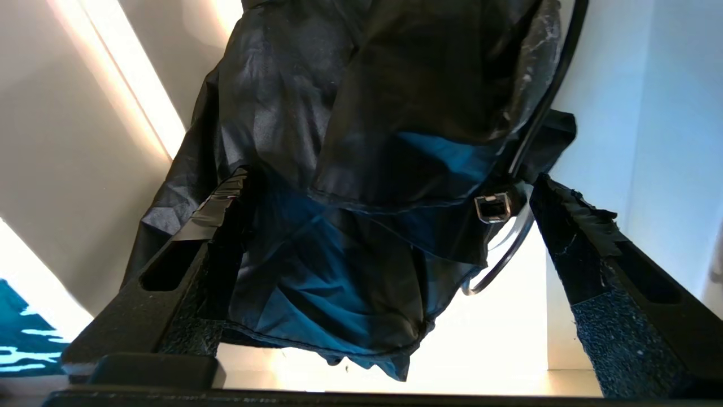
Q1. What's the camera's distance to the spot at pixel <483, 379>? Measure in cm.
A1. 28.4 cm

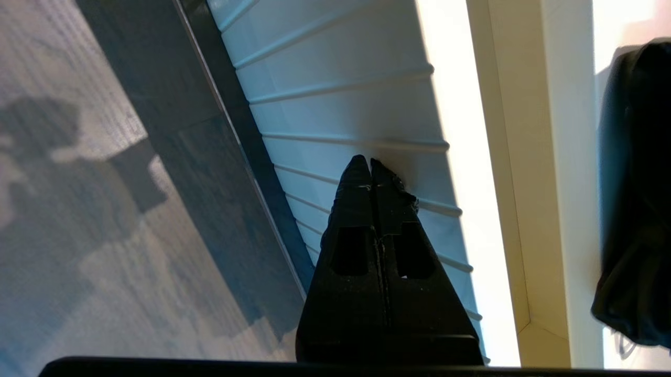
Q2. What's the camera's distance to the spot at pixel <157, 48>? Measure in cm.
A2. 40.5 cm

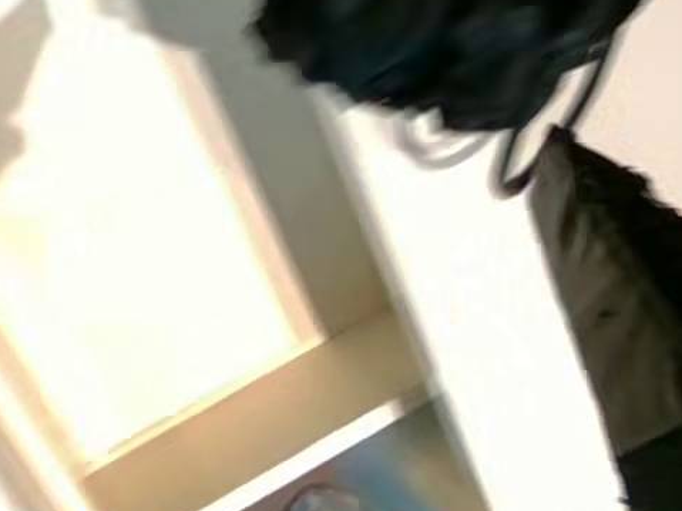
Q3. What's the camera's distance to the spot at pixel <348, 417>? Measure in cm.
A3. 45.3 cm

